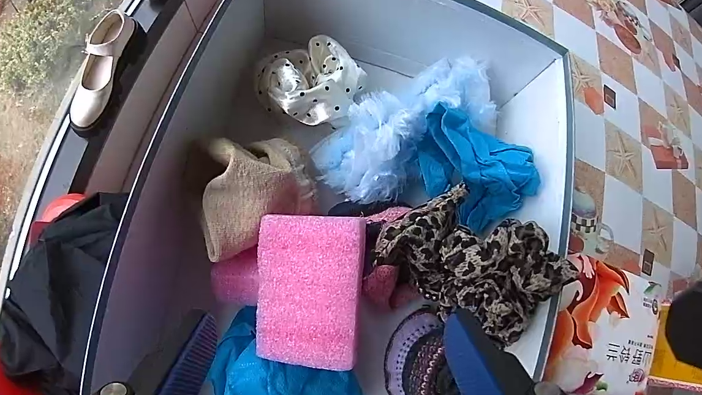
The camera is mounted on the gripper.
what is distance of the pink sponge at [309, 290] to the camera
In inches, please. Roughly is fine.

6

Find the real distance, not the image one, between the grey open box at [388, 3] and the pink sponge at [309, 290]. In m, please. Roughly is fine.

0.18

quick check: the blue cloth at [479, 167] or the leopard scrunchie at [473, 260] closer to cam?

leopard scrunchie

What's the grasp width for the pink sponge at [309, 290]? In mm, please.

47

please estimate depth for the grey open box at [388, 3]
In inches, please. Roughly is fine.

8

